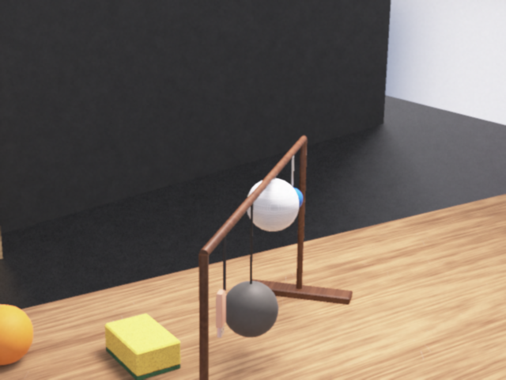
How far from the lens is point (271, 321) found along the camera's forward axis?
3.364ft

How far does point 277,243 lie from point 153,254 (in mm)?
548

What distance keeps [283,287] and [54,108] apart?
9.363 ft

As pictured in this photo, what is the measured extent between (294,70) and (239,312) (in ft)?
14.151

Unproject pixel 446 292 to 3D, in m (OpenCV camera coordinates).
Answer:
(0.300, 0.159, 1.364)

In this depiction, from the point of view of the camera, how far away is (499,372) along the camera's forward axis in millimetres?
1126

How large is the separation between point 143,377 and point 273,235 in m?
2.854

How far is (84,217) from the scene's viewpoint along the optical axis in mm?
4138

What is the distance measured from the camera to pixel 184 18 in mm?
4475

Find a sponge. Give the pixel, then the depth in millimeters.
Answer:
(142,347), 1095 millimeters

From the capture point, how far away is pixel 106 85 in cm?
418.4

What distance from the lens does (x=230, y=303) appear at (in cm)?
102.3

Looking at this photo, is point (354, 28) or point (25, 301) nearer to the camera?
point (25, 301)

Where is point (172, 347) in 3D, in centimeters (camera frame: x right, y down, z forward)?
(-10.1, 19.8, 110.7)

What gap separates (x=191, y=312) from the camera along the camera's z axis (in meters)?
1.283

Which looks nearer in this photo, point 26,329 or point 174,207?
point 26,329

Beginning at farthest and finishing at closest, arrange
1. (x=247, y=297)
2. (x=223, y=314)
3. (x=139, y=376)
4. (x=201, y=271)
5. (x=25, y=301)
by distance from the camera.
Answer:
(x=25, y=301) → (x=139, y=376) → (x=247, y=297) → (x=223, y=314) → (x=201, y=271)

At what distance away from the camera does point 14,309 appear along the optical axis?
1121mm
